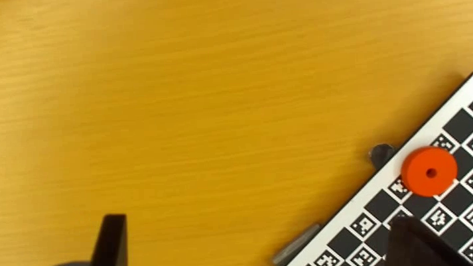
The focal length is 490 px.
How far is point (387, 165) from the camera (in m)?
0.364
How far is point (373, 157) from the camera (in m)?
0.375
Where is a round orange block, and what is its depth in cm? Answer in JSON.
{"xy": [428, 168], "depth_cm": 35.3}
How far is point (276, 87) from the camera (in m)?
0.385
